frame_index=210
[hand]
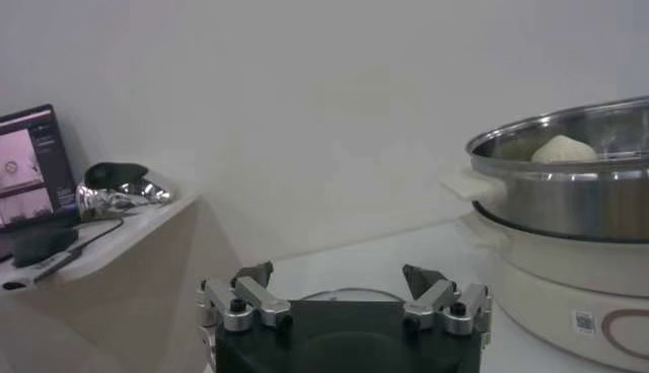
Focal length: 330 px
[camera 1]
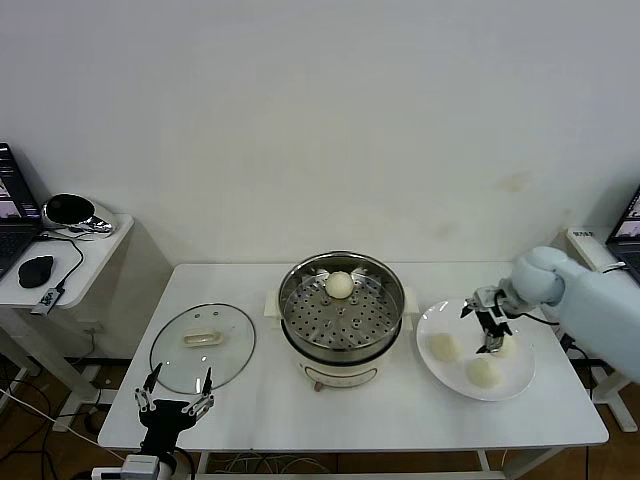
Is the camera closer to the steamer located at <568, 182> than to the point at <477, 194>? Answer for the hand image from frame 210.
yep
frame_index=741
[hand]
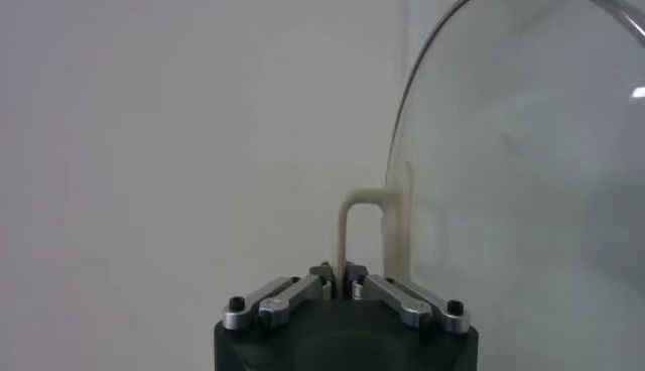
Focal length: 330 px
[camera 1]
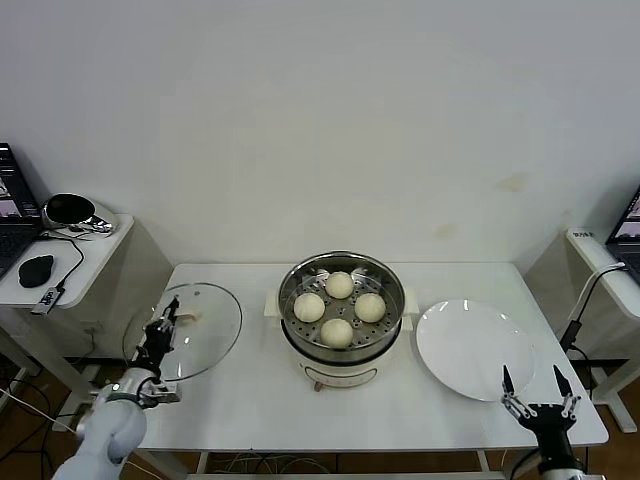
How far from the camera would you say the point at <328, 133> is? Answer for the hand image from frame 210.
around 27.8 inches
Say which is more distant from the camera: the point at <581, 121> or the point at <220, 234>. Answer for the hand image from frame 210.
the point at <220, 234>
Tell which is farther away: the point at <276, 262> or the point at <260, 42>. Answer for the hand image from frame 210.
the point at <276, 262>
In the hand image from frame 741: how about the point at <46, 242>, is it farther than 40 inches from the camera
nope
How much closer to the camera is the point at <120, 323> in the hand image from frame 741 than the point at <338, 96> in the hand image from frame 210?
6.2 inches
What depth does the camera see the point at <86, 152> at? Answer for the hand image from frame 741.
around 20.5 inches
